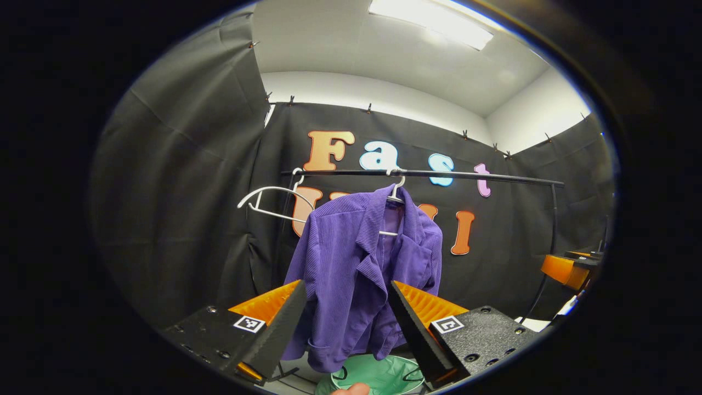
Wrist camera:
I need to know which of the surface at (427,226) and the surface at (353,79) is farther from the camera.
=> It would be the surface at (353,79).
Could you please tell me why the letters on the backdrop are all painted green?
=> The letters are not all green; they come in several colours, including orange, light blue and pink.
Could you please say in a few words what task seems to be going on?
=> Handling clothes on a hanging rail
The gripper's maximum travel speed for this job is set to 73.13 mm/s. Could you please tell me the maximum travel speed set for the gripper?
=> The gripper's maximum travel speed is set to 73.13 mm/s.
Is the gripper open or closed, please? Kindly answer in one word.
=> Open
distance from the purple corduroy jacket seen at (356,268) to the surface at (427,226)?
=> It comes to 23.9 centimeters.
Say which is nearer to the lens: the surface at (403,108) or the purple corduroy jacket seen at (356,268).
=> The purple corduroy jacket seen at (356,268), I think.
